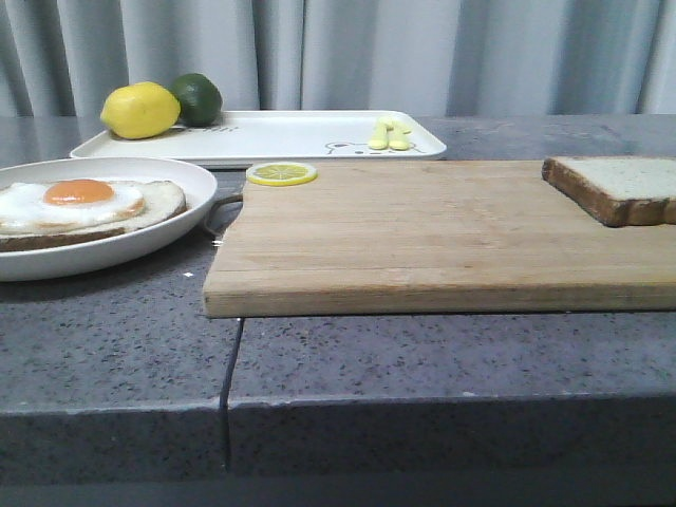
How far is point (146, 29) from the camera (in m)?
0.741
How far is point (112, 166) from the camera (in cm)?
43.6
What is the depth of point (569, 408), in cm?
21.2
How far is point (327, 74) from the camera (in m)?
0.781
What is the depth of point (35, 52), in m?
0.758
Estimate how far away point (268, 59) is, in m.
0.799
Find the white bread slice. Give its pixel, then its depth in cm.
(617, 201), 32.1 cm
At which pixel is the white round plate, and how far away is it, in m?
(93, 255), 0.276 m
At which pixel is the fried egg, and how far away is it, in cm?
(70, 201), 33.3 cm
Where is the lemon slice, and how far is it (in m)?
(302, 173), 0.414 m
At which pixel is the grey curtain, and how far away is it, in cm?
(59, 58), 85.3 cm
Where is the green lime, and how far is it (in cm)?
(202, 100), 65.7 cm
